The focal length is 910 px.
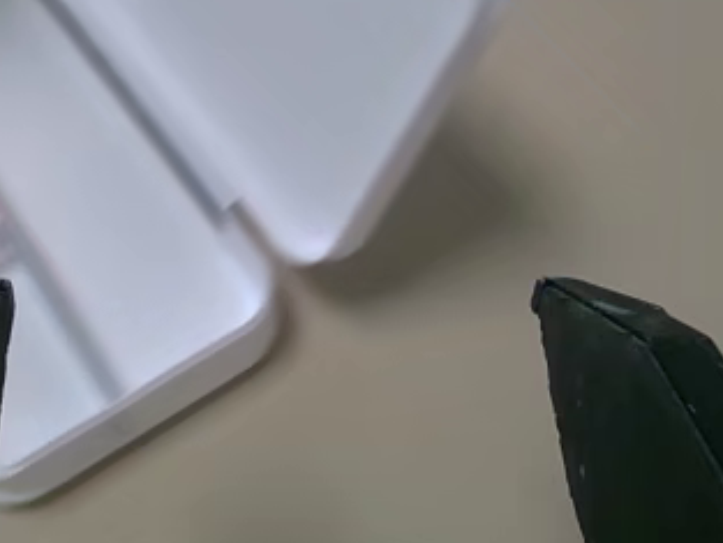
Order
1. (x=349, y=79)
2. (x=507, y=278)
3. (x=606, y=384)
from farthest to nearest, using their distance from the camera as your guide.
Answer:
1. (x=507, y=278)
2. (x=349, y=79)
3. (x=606, y=384)

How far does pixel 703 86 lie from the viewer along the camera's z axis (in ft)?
0.866

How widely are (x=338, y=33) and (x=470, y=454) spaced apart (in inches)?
3.79

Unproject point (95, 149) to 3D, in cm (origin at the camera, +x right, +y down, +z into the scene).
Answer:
(-7.3, -3.4, 24.3)

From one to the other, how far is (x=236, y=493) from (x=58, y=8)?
0.161m

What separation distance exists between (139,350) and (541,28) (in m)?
0.150

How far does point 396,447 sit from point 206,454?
4.3 cm

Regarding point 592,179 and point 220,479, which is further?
point 592,179

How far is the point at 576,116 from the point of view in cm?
25.9

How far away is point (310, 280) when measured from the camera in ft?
0.754

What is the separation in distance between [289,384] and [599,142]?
0.107 metres

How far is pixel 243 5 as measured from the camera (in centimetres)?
21.5

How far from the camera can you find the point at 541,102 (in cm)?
26.1

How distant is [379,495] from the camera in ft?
0.665

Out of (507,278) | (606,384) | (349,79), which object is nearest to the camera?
(606,384)

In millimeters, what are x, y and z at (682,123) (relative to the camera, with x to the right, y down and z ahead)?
(83, -39, 258)

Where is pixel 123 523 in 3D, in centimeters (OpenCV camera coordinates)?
(-5.3, 5.6, 19.6)

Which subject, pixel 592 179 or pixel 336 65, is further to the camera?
pixel 592 179

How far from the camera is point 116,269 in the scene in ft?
0.736

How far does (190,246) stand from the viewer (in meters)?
0.228

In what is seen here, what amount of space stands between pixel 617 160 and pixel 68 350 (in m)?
0.150

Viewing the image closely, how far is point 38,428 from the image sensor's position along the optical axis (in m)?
0.203
